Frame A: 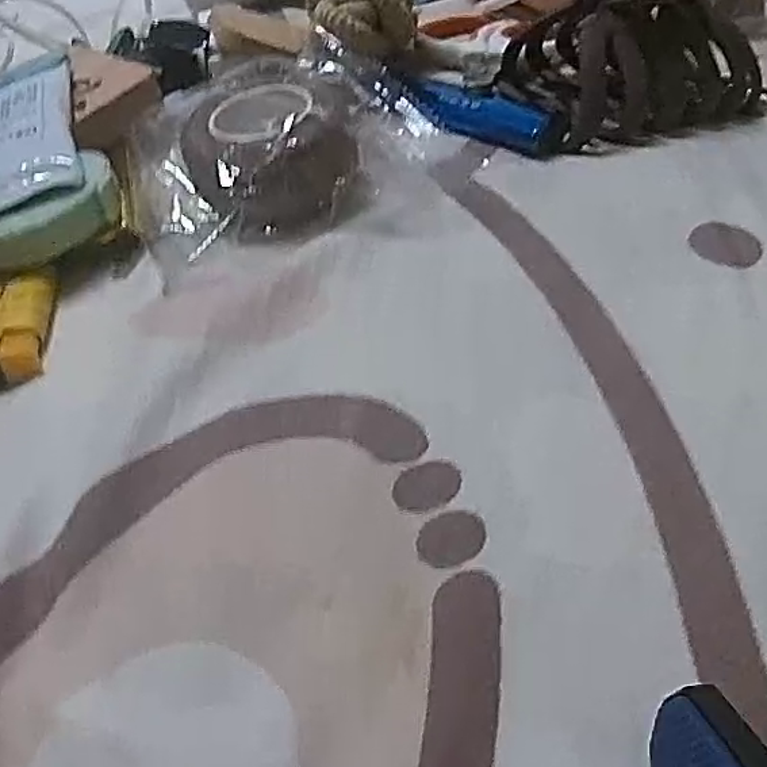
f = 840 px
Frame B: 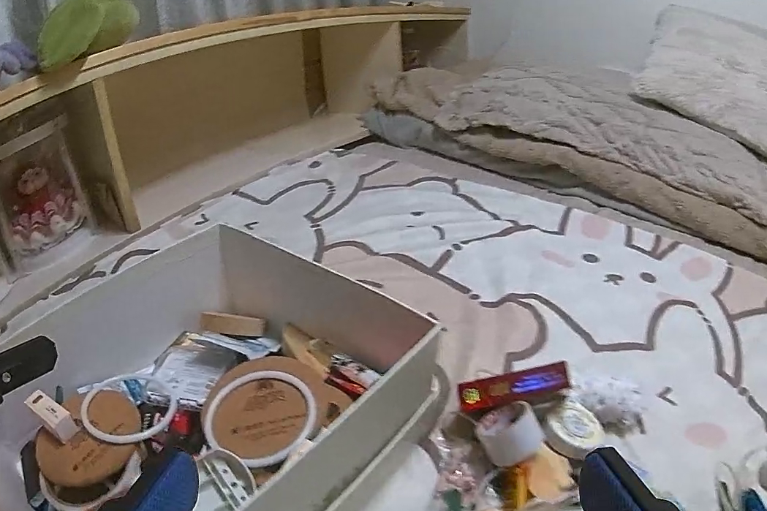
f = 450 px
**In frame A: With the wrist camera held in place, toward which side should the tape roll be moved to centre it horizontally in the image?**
right

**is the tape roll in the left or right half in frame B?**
right

